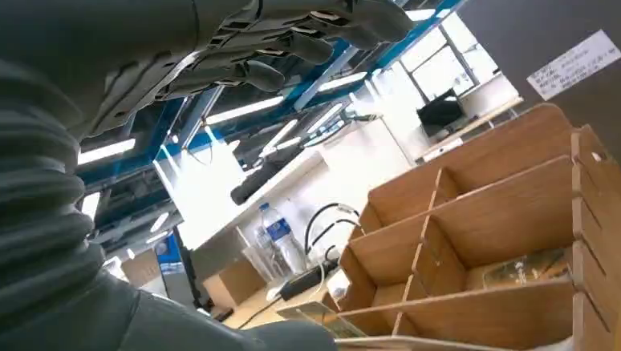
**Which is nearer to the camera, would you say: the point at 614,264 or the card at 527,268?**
The point at 614,264 is nearer.

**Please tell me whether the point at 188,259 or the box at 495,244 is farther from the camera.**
The point at 188,259, it's more distant.

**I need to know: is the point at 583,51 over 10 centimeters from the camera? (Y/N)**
Y.

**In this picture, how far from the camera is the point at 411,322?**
About 20.2 centimeters from the camera.

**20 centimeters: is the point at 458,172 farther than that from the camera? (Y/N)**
Y.

